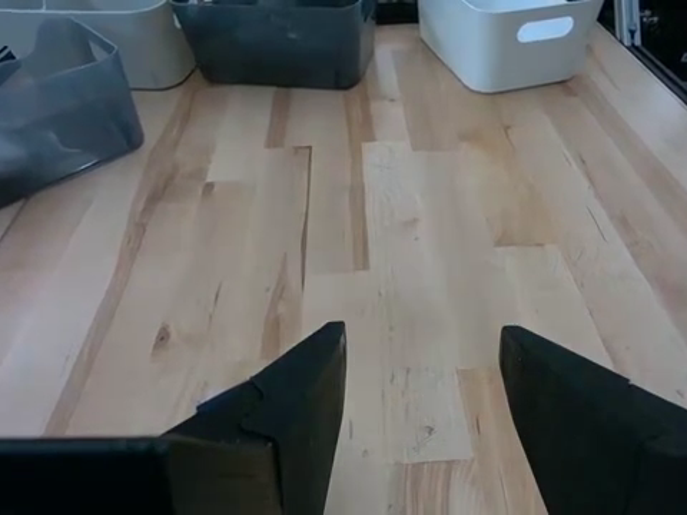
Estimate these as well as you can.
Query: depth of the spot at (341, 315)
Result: 28.4 centimetres.
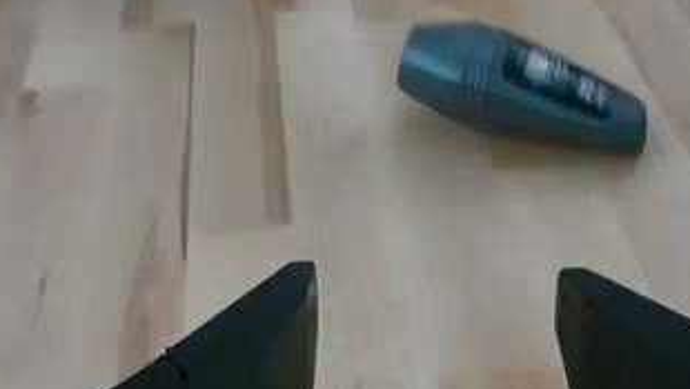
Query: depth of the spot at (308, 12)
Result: 40.2 centimetres.
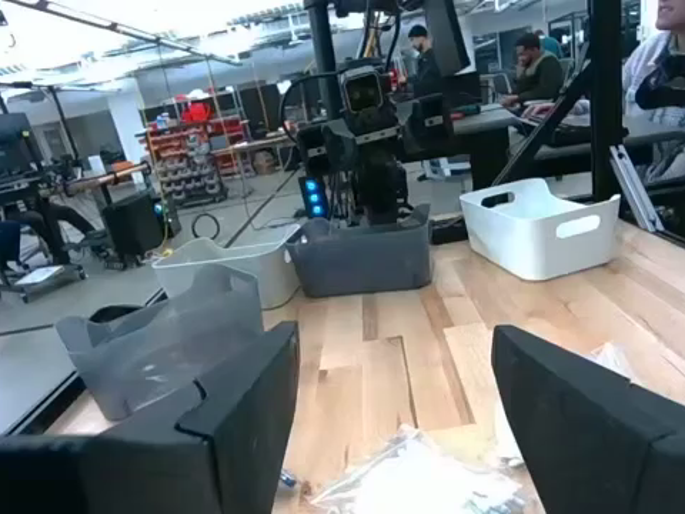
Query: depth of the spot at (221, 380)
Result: 7.5 centimetres.
